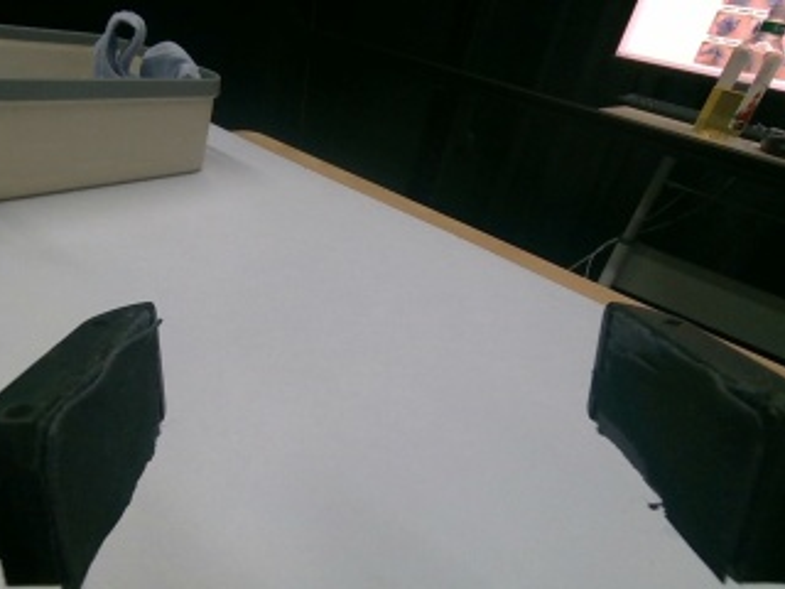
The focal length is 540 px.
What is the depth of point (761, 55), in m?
1.073
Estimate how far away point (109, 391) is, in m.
0.073
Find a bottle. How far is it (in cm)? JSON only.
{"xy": [756, 55], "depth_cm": 108.2}
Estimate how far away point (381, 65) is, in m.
1.273
